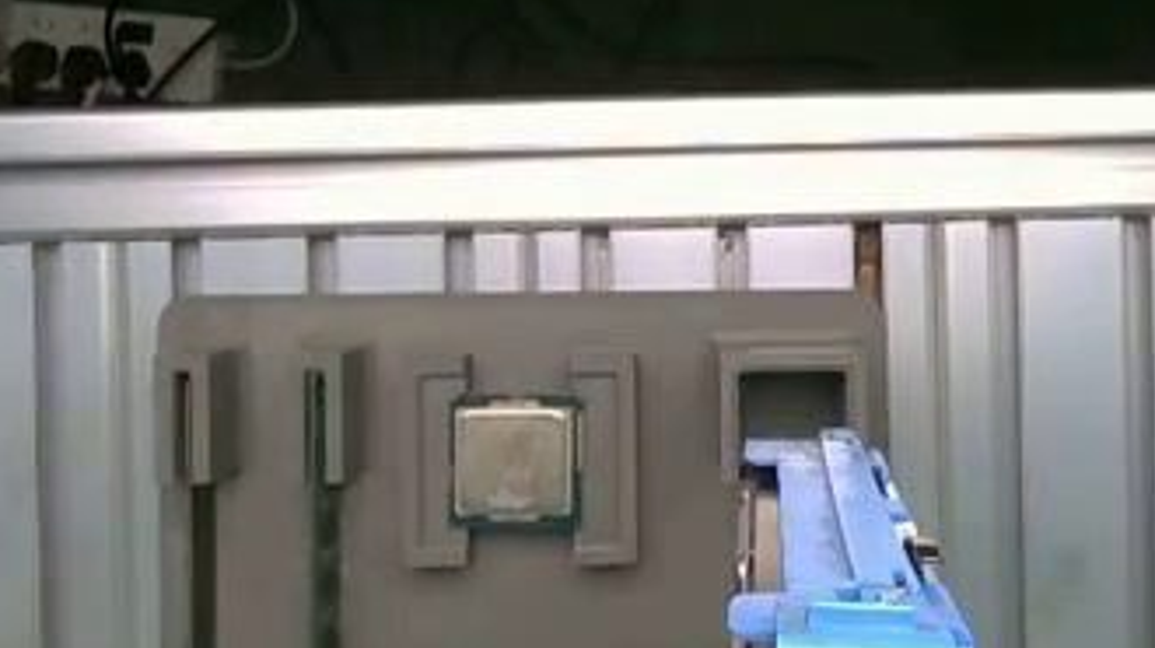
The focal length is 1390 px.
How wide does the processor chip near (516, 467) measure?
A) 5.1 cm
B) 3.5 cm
B

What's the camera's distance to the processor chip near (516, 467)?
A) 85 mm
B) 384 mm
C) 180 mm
B

